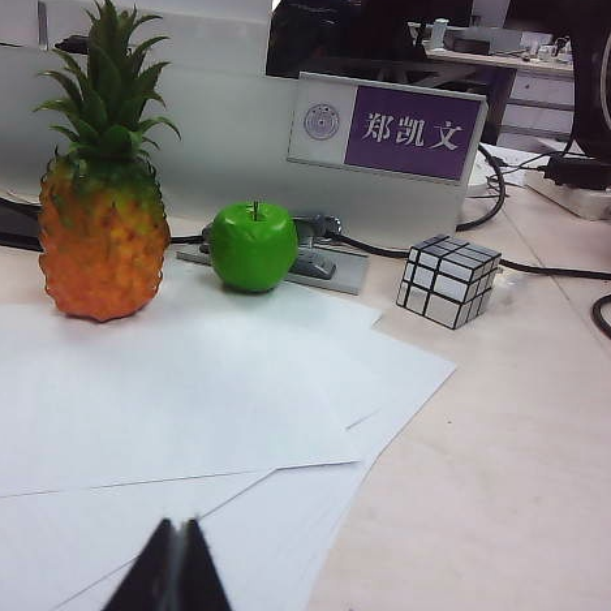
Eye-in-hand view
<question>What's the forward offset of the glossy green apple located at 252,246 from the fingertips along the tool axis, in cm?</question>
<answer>38.0 cm</answer>
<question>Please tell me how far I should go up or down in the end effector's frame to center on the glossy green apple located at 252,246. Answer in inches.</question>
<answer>5.5 in down</answer>
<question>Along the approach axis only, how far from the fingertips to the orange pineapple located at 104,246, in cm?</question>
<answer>31.8 cm</answer>
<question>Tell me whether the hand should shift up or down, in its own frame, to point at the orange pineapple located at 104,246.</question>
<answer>down</answer>
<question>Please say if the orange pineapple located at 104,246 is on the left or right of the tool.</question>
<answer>left</answer>
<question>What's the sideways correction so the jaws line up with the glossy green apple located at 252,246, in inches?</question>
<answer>0.7 in to the right</answer>
